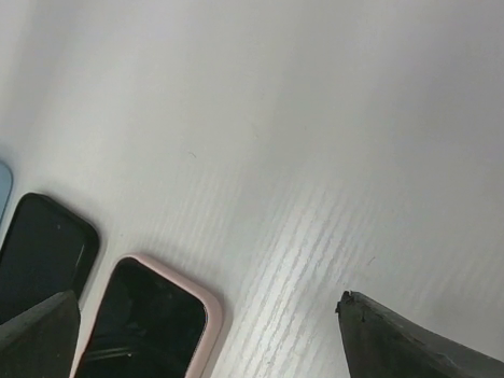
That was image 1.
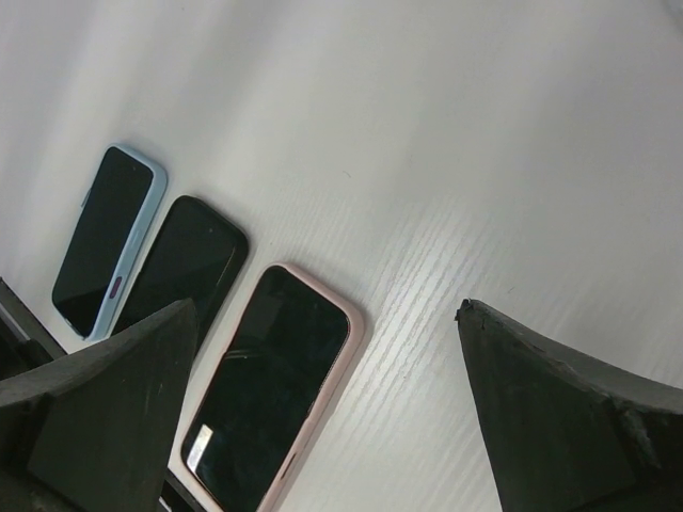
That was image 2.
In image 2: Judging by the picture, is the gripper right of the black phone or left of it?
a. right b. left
a
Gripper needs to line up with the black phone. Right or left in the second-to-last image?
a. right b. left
b
